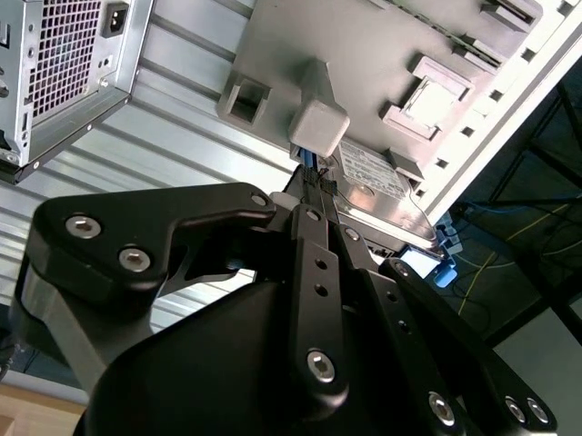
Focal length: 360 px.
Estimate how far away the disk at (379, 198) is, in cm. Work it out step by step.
Real size ≈ 9.0 cm
Opposite edges: (330, 168), (433, 232)
Size in pixels = sqrt((433 - 330)^2 + (232 - 168)^2) = 121 px
Depth = focal length * real size / size in pixels = 360 * 9.0 / 121 = 26.8 cm
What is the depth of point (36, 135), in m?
0.224
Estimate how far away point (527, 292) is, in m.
1.536
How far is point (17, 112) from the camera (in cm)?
17.9
